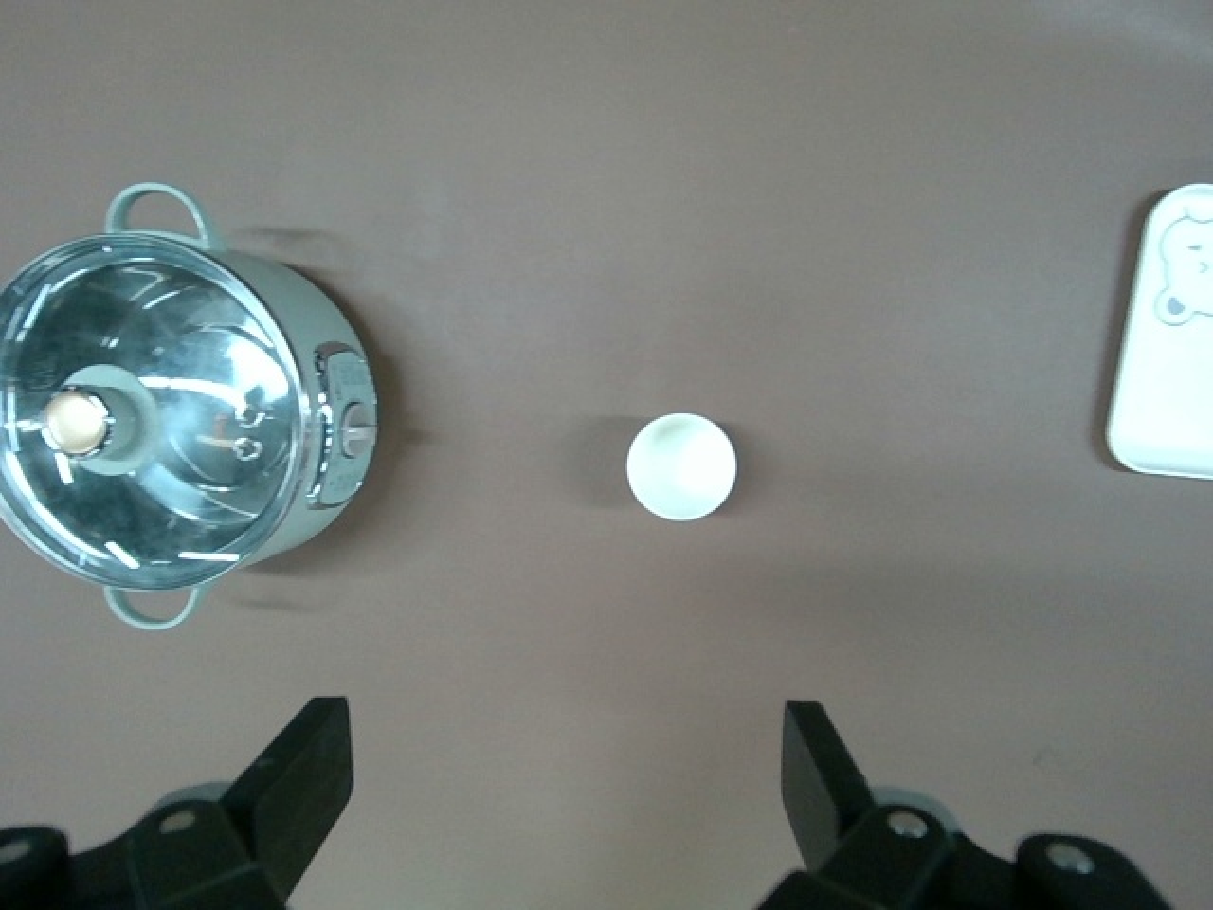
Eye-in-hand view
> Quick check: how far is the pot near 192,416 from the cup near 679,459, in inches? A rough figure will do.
14 in
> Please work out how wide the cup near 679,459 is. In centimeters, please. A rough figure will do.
8 cm
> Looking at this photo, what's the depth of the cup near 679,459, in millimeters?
543 mm
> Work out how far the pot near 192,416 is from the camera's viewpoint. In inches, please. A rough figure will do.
21 in
